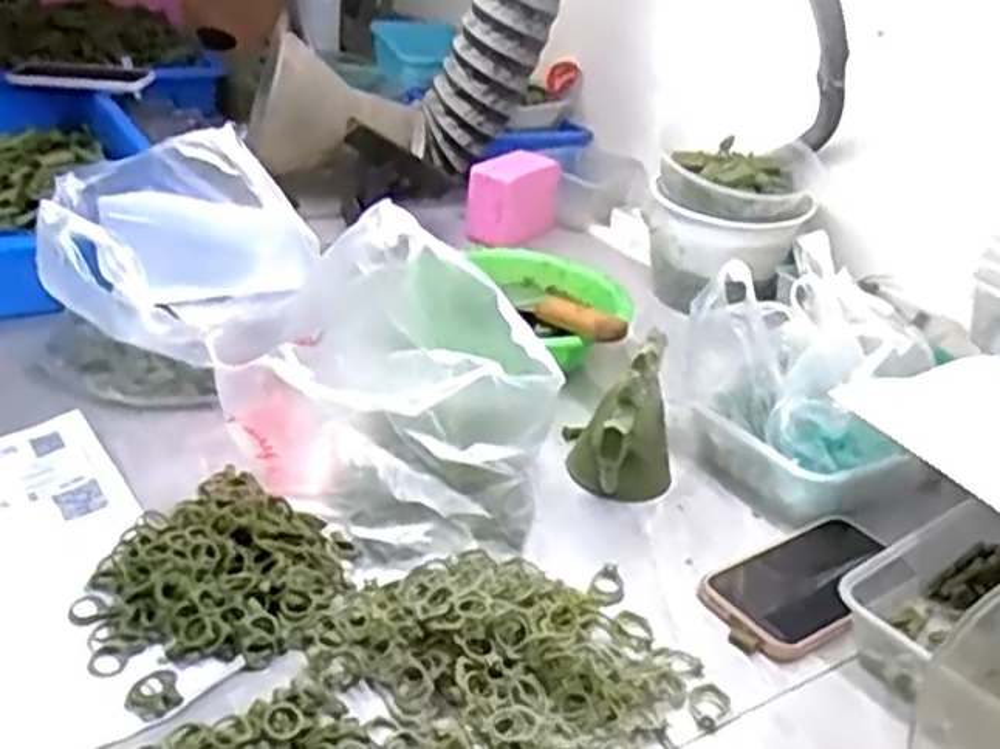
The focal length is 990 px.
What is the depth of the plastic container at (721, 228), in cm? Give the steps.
Edge pixels: (641, 212), (816, 211)
Actual size ≈ 17.8 cm
Size in the image = sqrt((816 - 641)^2 + (212 - 211)^2) = 175 px
Distance from the camera = focal length * actual size / size in the image = 990 * 17.8 / 175 = 100.7 cm
